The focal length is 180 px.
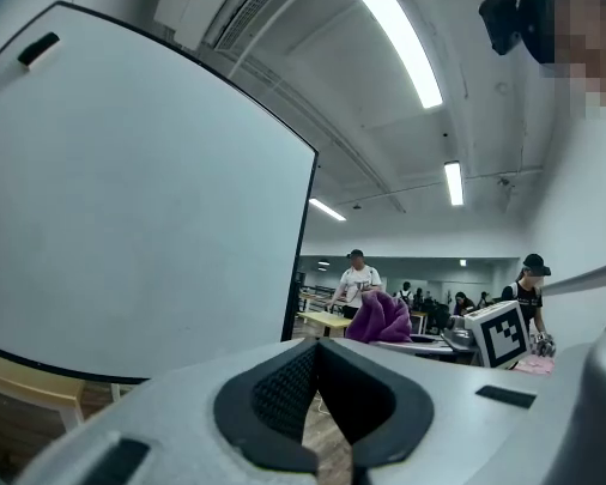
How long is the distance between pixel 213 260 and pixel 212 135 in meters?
0.351

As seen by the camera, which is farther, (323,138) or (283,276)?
(323,138)

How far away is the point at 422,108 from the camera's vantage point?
172.2 cm

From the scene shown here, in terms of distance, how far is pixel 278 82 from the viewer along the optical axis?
1.794 metres

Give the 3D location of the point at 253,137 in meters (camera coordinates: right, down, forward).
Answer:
(-0.166, -0.346, 0.540)

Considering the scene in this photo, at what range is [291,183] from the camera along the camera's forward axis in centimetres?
65.9

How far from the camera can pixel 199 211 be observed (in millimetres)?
434

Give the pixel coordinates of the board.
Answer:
(101, 210)

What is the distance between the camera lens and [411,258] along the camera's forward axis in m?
3.865

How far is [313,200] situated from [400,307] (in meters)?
3.608

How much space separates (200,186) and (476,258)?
180.05 inches

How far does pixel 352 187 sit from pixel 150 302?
14.185ft

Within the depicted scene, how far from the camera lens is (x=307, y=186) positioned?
0.716 meters

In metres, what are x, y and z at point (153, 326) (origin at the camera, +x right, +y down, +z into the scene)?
(-0.358, 0.196, 0.341)

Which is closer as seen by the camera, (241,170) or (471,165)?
(241,170)

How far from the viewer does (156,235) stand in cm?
36.1

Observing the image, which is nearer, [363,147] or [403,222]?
[363,147]

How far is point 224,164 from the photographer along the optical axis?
1.571ft
